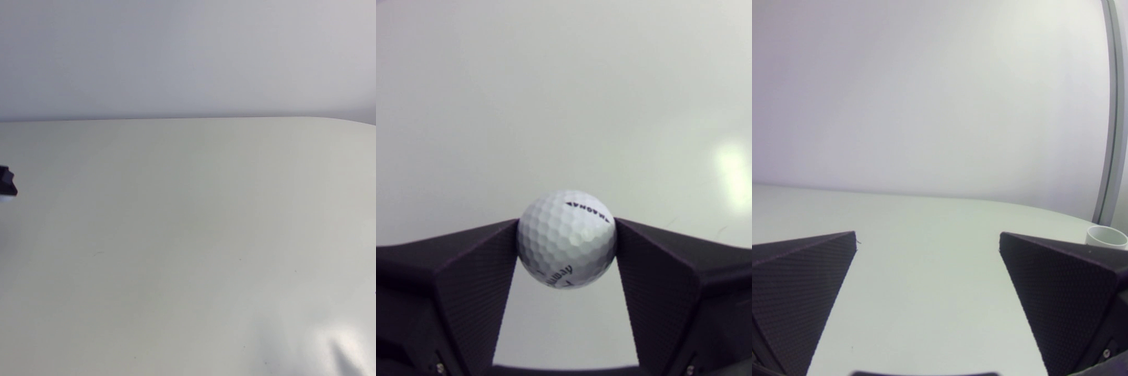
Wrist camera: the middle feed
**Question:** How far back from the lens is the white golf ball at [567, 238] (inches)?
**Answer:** 4.2 inches

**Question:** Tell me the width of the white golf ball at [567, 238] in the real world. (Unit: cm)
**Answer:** 4.8 centimetres

